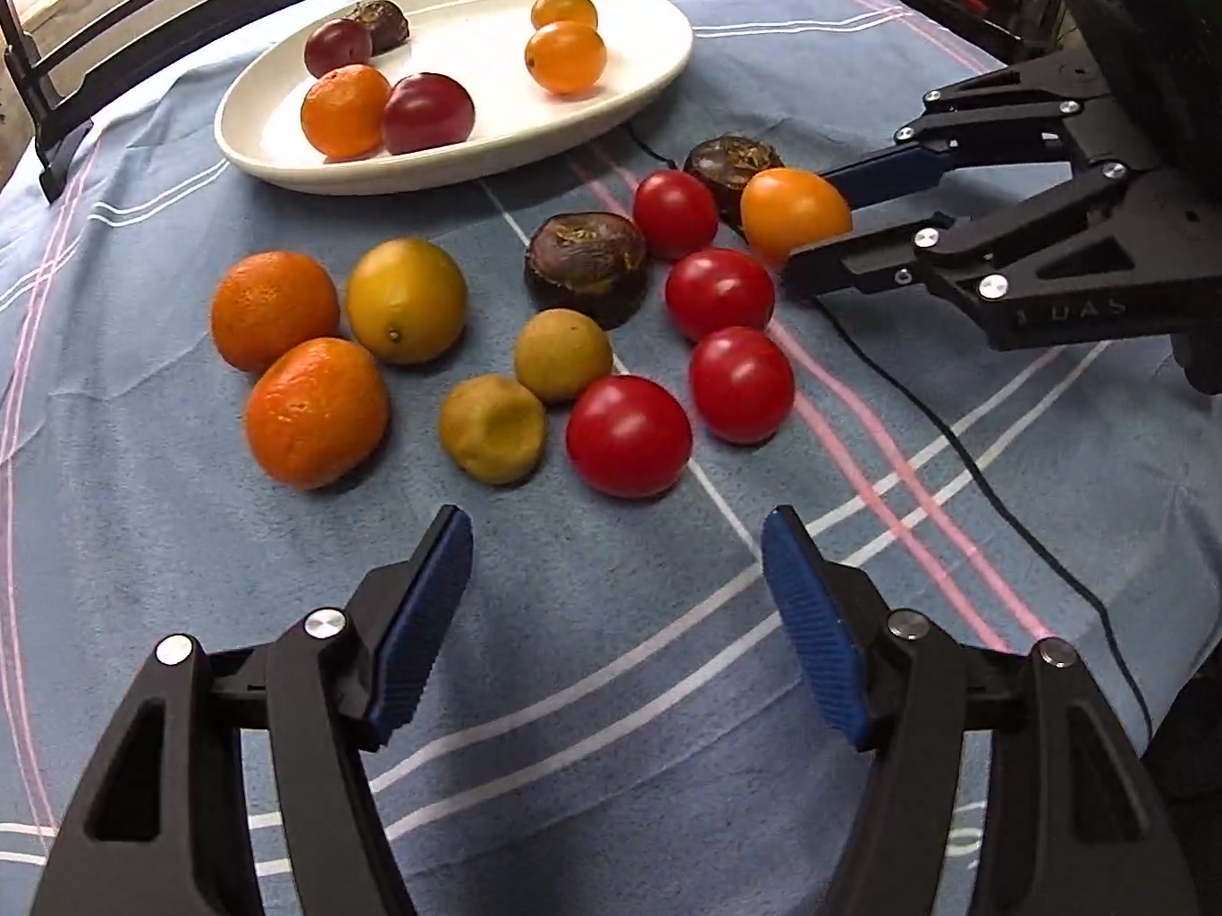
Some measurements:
Does the red tomato have a width larger than 7 centimetres? Answer: No.
Depth to the red tomato, please. No need to be exact. Write numbers in words. Answer: Twelve centimetres.
